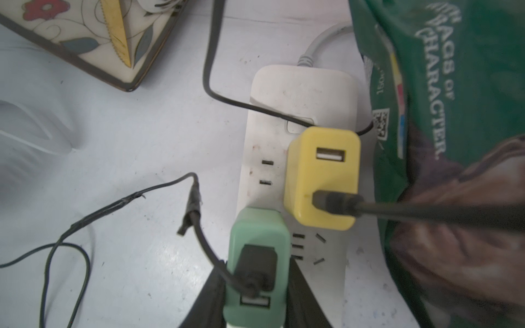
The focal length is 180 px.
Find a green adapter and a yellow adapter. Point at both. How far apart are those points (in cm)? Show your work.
Green adapter: at (258, 230), depth ≈ 7.8 cm
Yellow adapter: at (320, 176), depth ≈ 8.2 cm
Offset in the image plane ≈ 3.5 cm
Depth offset = 8.2 - 7.8 = 0.4 cm
Distance = sqrt(offset in the image plane^2 + depth offset^2) = sqrt(3.5^2 + 0.4^2) = 3.5 cm
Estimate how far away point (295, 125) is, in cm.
14.5
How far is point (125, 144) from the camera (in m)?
0.159
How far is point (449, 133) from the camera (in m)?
0.073
